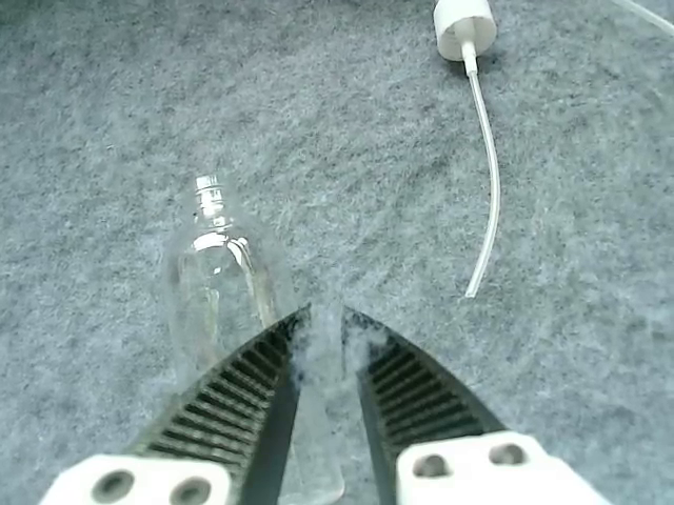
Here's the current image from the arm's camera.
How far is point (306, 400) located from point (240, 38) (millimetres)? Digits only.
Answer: 165
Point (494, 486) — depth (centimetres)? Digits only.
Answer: 7.0
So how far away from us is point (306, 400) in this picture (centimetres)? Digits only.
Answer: 16.3
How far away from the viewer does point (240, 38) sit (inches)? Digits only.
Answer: 8.7
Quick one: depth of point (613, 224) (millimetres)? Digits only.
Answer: 169
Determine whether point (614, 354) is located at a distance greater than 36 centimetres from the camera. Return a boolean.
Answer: False
